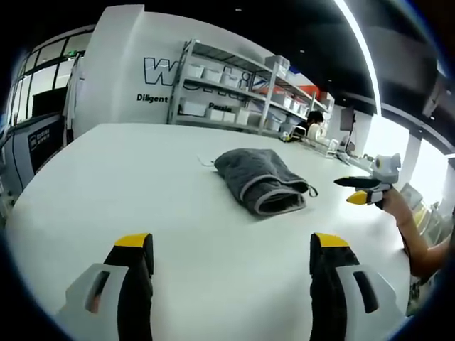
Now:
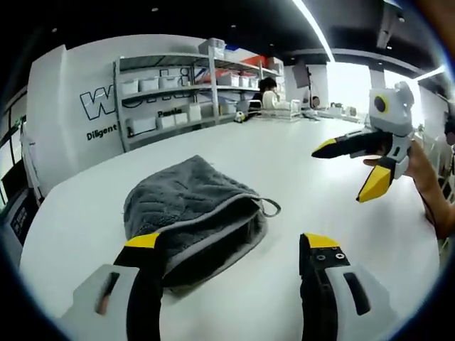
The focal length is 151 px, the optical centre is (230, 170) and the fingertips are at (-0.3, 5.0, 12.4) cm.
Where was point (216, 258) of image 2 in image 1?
[281, 204]
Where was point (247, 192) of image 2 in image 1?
[303, 179]
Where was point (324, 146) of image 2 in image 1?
[341, 178]
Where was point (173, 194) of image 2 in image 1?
[270, 164]
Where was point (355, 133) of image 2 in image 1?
[362, 177]
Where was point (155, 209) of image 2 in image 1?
[260, 166]
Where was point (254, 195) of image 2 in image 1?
[307, 183]
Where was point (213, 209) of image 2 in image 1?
[288, 181]
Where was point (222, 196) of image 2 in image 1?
[292, 175]
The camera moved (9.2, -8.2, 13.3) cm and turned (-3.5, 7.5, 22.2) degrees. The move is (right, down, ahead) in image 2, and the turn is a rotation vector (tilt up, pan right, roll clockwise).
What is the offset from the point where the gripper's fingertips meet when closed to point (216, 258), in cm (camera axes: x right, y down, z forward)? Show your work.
Same point in image 1: (281, 204)
Lens distortion: too large to triangulate
Depth by eye ≈ 14.8 cm
Right of the camera ≈ -1.6 cm
Down from the camera ≈ 9.9 cm
Offset = (right, down, depth) - fingertips = (-1.6, 9.9, 14.8) - (-0.3, 5.0, 12.4) = (-1.3, 4.9, 2.4) cm
Is that point where the fingertips would close? no
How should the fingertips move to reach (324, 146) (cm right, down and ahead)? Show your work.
Same point in image 1: (341, 178)
Lens distortion: too large to triangulate
Depth by eye ≈ 20.9 cm
Right of the camera ≈ 15.3 cm
Down from the camera ≈ -3.8 cm
Offset = (right, down, depth) - fingertips = (15.3, -3.8, 20.9) - (-0.3, 5.0, 12.4) = (15.6, -8.8, 8.5) cm
Is that point where the fingertips would close? no
